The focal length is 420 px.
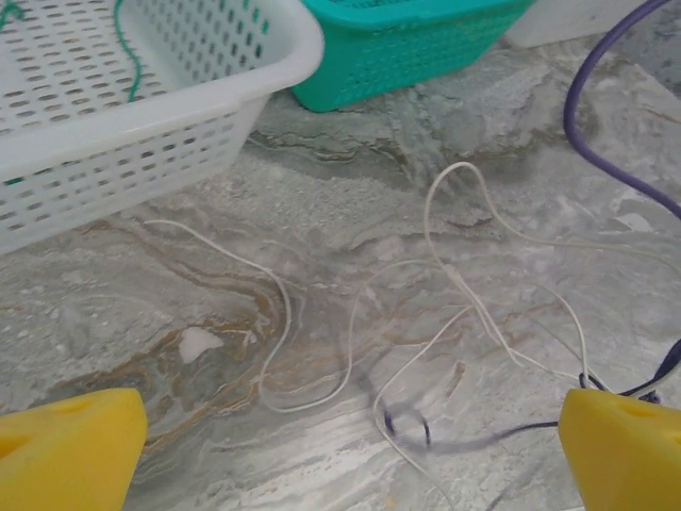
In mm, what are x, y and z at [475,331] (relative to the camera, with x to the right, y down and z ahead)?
(82, 48, 265)

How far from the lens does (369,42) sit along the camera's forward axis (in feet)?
0.823

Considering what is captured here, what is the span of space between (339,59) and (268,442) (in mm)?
224

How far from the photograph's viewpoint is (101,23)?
0.304m

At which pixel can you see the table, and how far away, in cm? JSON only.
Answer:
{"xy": [319, 229], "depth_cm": 27.4}

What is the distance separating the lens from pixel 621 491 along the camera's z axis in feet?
0.242

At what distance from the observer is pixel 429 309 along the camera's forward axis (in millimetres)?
265

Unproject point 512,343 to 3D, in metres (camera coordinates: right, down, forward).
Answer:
(0.107, 0.056, 0.268)

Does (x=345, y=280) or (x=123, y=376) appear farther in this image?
(x=345, y=280)

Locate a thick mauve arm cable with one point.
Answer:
(570, 116)

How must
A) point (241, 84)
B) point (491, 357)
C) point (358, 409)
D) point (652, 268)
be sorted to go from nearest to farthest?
point (241, 84) → point (358, 409) → point (491, 357) → point (652, 268)

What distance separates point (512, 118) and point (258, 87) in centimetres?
28.7

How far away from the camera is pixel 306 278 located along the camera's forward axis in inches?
10.03

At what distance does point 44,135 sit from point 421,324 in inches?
8.19

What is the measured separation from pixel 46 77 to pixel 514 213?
1.122 feet

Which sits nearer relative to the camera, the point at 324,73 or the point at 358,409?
the point at 358,409

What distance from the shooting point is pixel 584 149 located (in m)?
0.387

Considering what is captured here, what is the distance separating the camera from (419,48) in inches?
11.67

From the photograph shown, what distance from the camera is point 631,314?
0.998 feet
